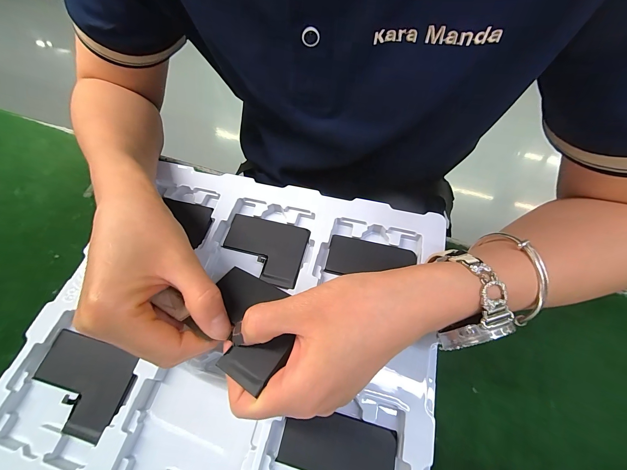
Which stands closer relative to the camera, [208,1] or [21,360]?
[208,1]

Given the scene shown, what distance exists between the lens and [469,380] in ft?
0.673

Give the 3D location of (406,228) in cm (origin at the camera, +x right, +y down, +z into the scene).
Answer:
(8.5, -0.6, 25.0)

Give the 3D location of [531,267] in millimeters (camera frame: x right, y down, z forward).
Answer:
(137, 20, 173)

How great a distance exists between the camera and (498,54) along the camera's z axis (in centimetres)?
15.9

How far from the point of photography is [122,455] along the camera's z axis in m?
0.185

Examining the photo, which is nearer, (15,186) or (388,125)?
(388,125)

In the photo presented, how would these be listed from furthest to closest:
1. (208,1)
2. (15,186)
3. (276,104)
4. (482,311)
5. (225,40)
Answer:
(15,186) → (276,104) → (225,40) → (208,1) → (482,311)

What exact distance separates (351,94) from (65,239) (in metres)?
0.308

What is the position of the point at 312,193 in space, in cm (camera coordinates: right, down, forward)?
(-0.1, -4.2, 27.3)

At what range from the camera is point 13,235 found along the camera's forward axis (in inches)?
11.16

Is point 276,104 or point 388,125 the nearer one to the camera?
point 388,125

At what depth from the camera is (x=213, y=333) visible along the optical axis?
16.4cm

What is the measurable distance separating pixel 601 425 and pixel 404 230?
19.0cm

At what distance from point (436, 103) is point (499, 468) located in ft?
0.828

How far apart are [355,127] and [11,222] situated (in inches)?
14.56

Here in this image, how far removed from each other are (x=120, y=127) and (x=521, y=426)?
1.293ft

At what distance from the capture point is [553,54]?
14.5cm

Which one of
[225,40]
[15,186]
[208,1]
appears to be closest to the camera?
[208,1]

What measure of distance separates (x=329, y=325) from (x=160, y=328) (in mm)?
96

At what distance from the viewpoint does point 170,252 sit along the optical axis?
0.164 m

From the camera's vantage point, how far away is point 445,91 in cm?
18.5

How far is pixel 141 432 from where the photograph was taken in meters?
0.196
